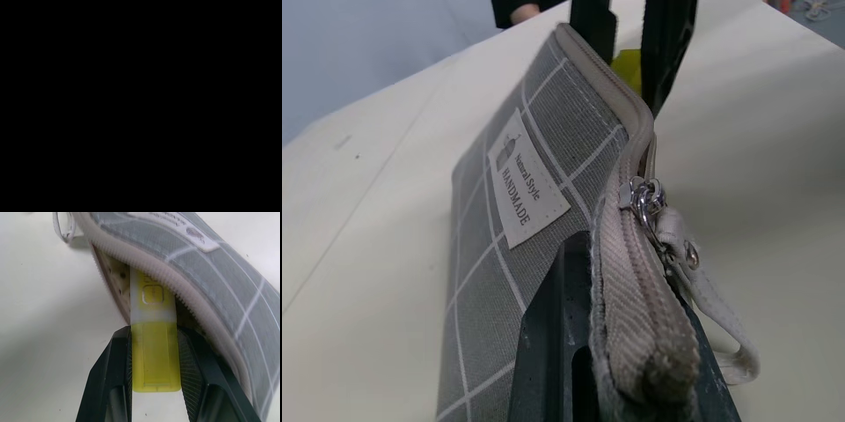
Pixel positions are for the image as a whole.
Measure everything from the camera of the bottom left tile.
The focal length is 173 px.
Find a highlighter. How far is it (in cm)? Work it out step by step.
Location: (154, 357)
Endpoints: (154, 280), (156, 391)
Apparent span = sqrt((156 - 154)^2 + (391 - 280)^2) = 111 px
Real span: about 5.6 cm
Depth = focal length * real span / apparent span = 173 * 5.6 / 111 = 8.7 cm
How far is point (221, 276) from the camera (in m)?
0.083
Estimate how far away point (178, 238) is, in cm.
8.0
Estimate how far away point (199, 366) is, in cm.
6.1
